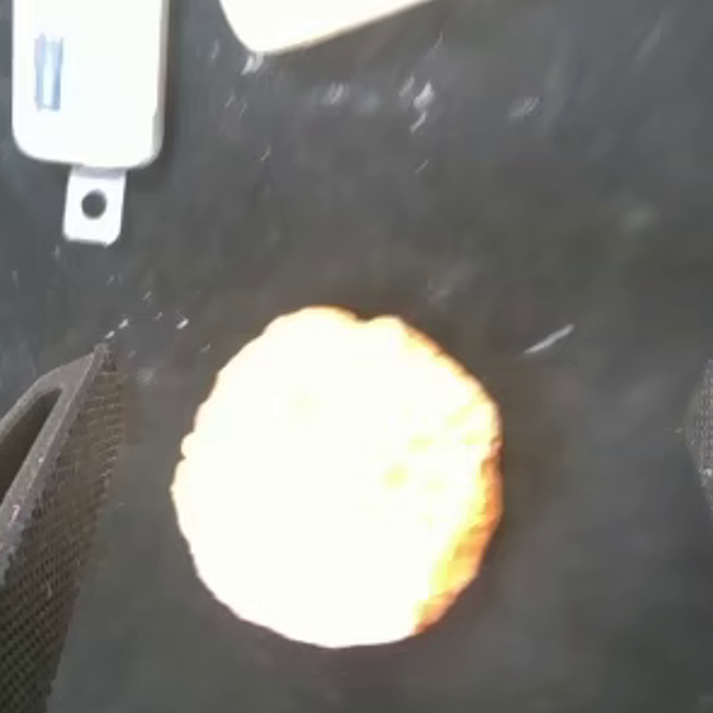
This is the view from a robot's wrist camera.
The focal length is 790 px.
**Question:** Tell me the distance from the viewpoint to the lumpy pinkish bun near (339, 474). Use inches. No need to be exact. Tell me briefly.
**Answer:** The lumpy pinkish bun near (339, 474) is at a depth of 7 inches.

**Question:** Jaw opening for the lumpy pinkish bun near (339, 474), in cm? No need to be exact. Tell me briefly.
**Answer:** The lumpy pinkish bun near (339, 474) has a width of 8 centimetres.

